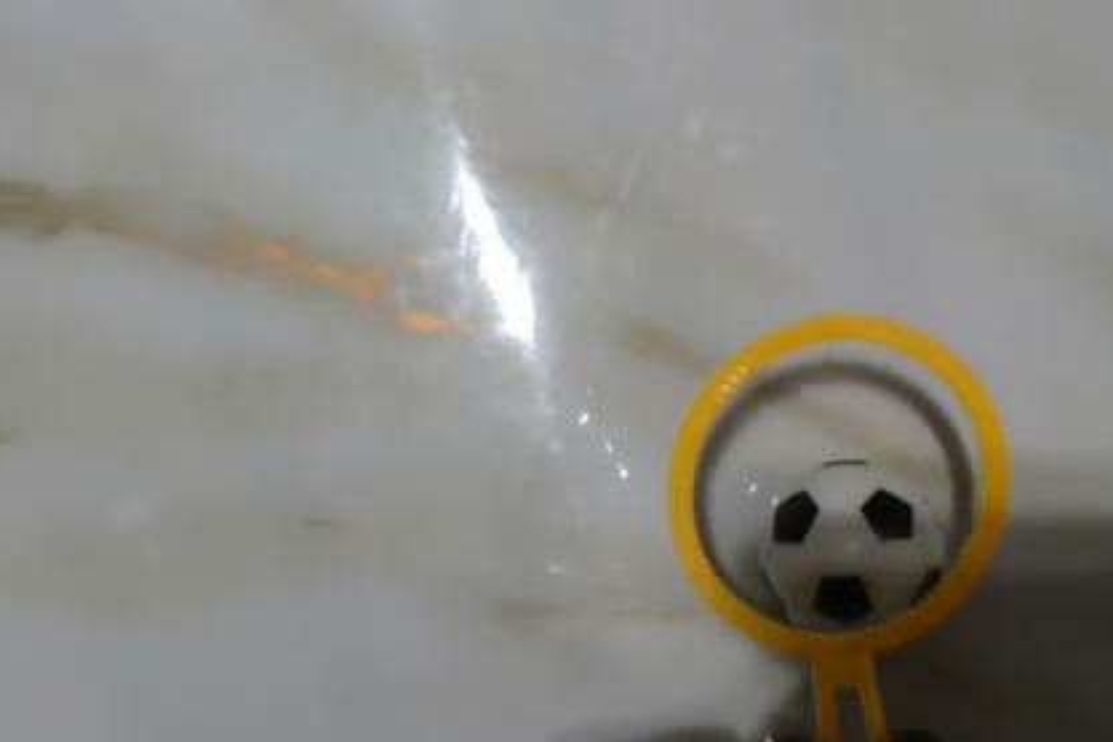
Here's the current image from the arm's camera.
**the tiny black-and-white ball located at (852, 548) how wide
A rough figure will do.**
Best guess: 3 cm.

